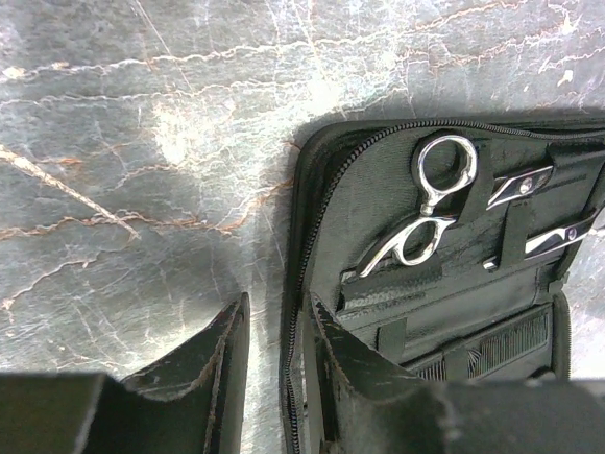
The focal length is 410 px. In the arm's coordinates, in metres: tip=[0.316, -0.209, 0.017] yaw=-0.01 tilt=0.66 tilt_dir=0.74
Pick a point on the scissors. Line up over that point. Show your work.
Scissors: pixel (521, 185)
Spot straight below the gripper: (264, 292)
Offset right in the picture ≈ 0.129 m
Offset up in the picture ≈ 0.027 m
Picture right, in the arm's axes = (cos(yaw), sin(yaw)) = (cos(-0.01), sin(-0.01)) = (1.000, -0.010)
Picture up, in the arm's axes = (-sin(yaw), cos(yaw)) = (0.010, 1.000)
Move = offset right × picture right + offset up × picture up = 0.129 × (1.000, -0.010) + 0.027 × (0.010, 1.000) = (0.129, 0.026) m
Target = tip + move = (0.316, -0.209) + (0.129, 0.026) = (0.445, -0.183) m
Length of the move = √(0.129² + 0.026²) = 0.132 m
Lined up before moving (within 0.02 m)? 0.132 ≥ 0.02, so no
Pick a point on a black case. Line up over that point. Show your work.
Black case: pixel (449, 318)
Spot straight below the gripper: (264, 292)
Offset right in the picture ≈ 0.105 m
Offset up in the picture ≈ -0.044 m
Picture right, in the arm's axes = (cos(yaw), sin(yaw)) = (cos(-0.01), sin(-0.01)) = (1.000, -0.010)
Picture up, in the arm's axes = (-sin(yaw), cos(yaw)) = (0.010, 1.000)
Move = offset right × picture right + offset up × picture up = 0.105 × (1.000, -0.010) + (-0.044) × (0.010, 1.000) = (0.105, -0.045) m
Target = tip + move = (0.316, -0.209) + (0.105, -0.045) = (0.421, -0.254) m
Length of the move = √(0.105² + (-0.045)²) = 0.114 m
Lined up before moving (within 0.02 m)? 0.114 ≥ 0.02, so no
